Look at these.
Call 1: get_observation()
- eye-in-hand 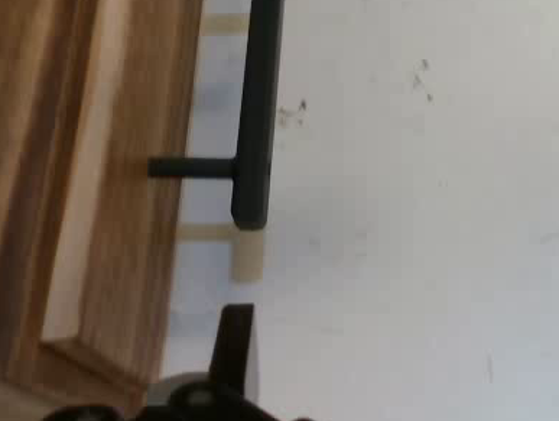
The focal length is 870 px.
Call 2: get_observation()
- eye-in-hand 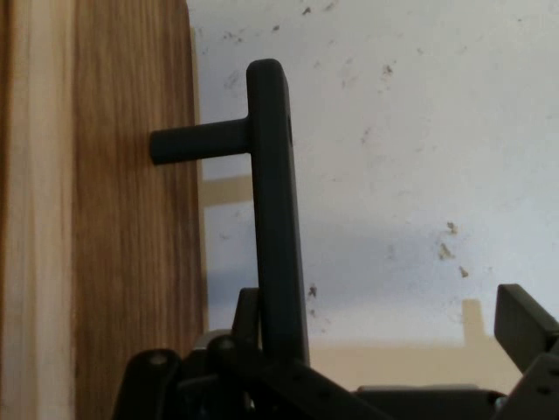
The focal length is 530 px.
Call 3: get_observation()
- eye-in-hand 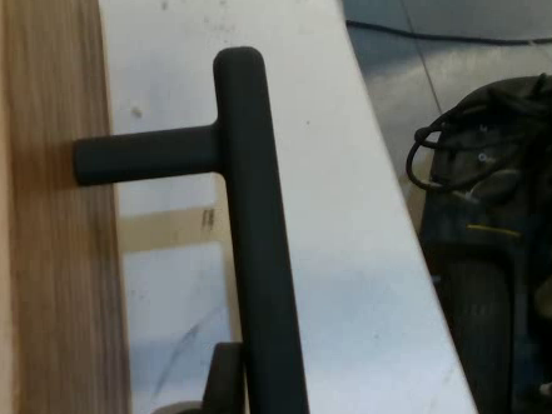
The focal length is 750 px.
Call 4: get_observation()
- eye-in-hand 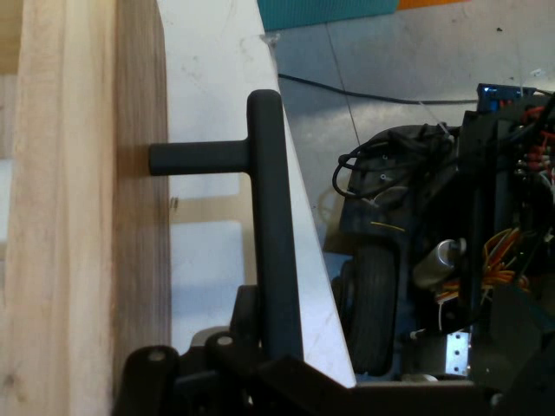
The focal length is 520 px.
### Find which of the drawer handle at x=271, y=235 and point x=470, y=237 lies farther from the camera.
point x=470, y=237

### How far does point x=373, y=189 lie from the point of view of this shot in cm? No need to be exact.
79 centimeters

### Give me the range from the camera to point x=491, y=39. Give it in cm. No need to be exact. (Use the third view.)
101 centimeters

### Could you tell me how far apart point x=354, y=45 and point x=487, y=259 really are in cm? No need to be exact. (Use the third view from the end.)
13 centimeters

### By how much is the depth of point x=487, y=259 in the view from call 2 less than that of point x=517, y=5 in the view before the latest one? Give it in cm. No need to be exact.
77 centimeters

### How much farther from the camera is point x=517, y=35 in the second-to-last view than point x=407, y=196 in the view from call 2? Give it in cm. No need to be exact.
74 centimeters

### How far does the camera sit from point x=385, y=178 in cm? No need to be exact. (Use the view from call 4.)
79 centimeters

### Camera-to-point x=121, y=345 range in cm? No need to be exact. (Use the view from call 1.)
39 centimeters

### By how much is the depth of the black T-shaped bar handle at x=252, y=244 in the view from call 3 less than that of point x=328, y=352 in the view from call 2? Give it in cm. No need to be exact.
8 centimeters

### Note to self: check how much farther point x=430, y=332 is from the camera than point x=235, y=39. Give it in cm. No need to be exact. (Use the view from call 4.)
30 centimeters

